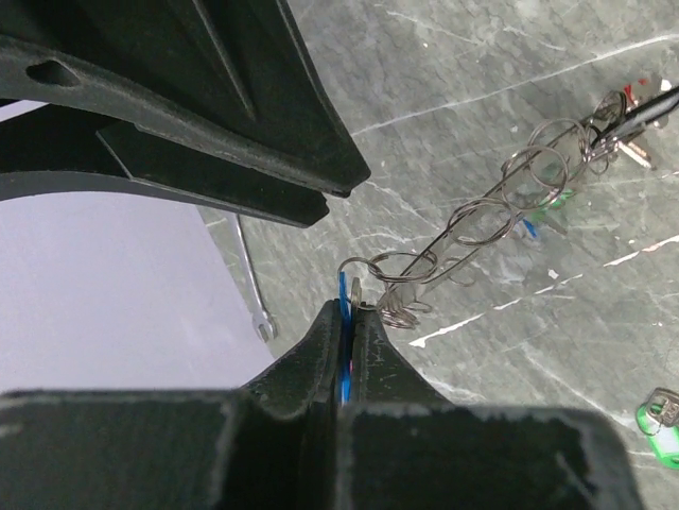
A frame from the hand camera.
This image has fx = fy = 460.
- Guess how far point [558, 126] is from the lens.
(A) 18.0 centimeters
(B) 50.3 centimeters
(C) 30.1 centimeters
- (C)
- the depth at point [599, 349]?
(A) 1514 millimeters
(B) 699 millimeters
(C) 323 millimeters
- (C)
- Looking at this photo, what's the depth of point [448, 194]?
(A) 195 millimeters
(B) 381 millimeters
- (B)
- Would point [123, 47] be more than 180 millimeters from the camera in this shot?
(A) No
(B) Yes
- (A)
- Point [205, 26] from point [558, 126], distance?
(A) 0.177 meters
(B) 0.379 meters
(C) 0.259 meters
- (C)
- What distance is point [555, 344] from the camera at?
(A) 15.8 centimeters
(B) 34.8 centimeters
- (B)
